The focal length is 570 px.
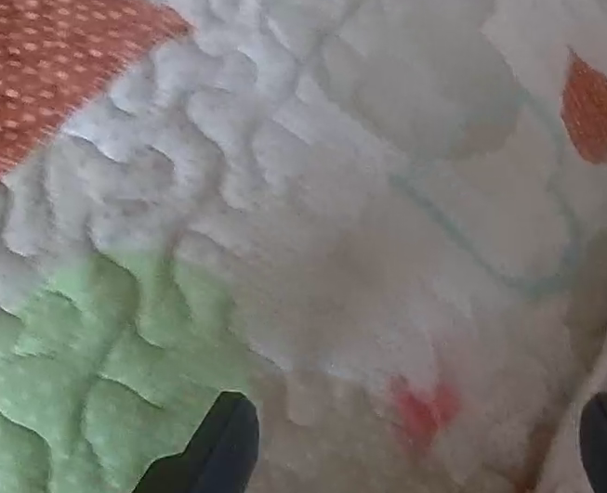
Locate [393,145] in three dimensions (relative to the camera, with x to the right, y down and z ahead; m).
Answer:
(0.031, -0.035, 0.194)

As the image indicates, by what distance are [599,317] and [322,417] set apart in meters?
0.131

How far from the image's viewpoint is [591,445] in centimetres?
10.2

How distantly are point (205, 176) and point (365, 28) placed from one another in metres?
0.091

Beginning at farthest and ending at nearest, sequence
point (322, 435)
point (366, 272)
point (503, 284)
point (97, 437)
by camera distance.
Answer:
point (503, 284) > point (366, 272) > point (322, 435) > point (97, 437)

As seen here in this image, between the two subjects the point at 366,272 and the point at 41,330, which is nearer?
the point at 41,330

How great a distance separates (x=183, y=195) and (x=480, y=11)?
16.4 cm

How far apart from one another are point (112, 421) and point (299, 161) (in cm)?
9.5

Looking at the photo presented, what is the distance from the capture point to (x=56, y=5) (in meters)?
0.155

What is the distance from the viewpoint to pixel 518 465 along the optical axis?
0.172 m

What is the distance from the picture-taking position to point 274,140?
17.5 centimetres

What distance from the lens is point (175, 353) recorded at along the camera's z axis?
0.465ft

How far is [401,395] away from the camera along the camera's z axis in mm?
164

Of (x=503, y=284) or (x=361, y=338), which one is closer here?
(x=361, y=338)

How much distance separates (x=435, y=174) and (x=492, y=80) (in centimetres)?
6.2

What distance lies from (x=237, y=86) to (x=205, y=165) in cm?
3.0

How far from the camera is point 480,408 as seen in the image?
173 mm

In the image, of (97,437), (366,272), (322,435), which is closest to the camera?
(97,437)

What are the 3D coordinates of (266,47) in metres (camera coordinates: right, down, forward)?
(-0.014, -0.065, 0.181)

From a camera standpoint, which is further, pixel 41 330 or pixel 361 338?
pixel 361 338

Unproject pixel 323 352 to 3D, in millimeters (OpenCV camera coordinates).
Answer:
(5, 30, 158)

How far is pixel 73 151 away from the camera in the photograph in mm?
145

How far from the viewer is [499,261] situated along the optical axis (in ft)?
0.648
